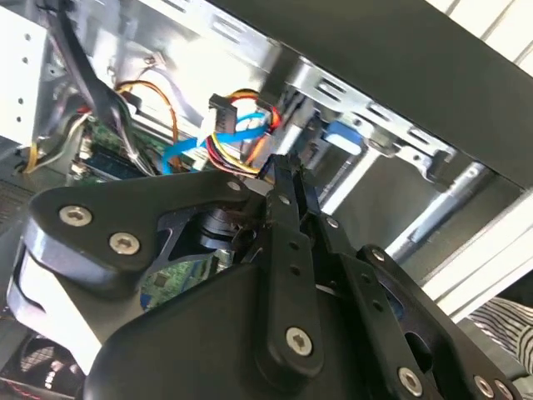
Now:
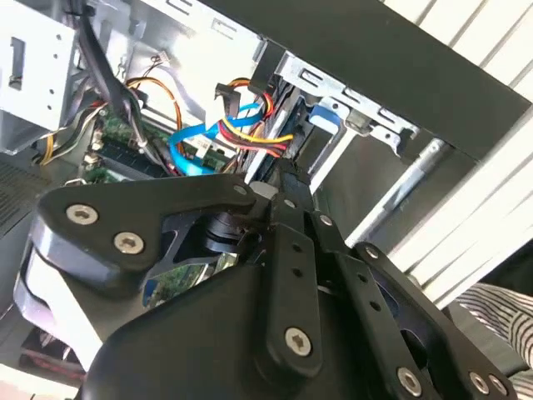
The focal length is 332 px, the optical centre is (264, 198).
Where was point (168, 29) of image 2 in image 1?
[164, 28]
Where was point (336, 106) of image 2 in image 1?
[358, 122]
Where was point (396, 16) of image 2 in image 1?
[440, 17]
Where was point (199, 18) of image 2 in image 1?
[197, 16]
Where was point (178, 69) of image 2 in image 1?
[175, 72]
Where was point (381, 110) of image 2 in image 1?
[412, 129]
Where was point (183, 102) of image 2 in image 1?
[180, 108]
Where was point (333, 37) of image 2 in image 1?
[361, 42]
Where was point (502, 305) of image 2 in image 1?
[510, 318]
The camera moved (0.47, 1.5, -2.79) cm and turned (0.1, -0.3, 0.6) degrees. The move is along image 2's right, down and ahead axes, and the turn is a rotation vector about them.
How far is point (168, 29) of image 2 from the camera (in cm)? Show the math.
Same point in image 1: (164, 28)
Lens distortion: small
With the camera's turn undone = (164, 28) rotated by (-0.1, 0.3, -0.6) degrees = (164, 30)
Parallax in x = 164 - 168 = -4 px, too small to triangulate
Depth by eye ≈ 30.6 cm
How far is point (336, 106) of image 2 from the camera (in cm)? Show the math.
Same point in image 1: (358, 122)
Lens distortion: small
With the camera's turn undone = (358, 122) rotated by (-0.1, 0.3, -0.6) degrees = (359, 122)
Parallax in x = 359 - 336 = 23 px
Pixels from centre = 359 - 264 = 95 px
Depth = (focal length * move right - pixels from centre * move ahead) / parallax = (332 * 0.47 - 95 * (-2.79)) / 23 = (156.04 - (-265.05)) / 23 = 421.09 / 23 = 18.3 cm
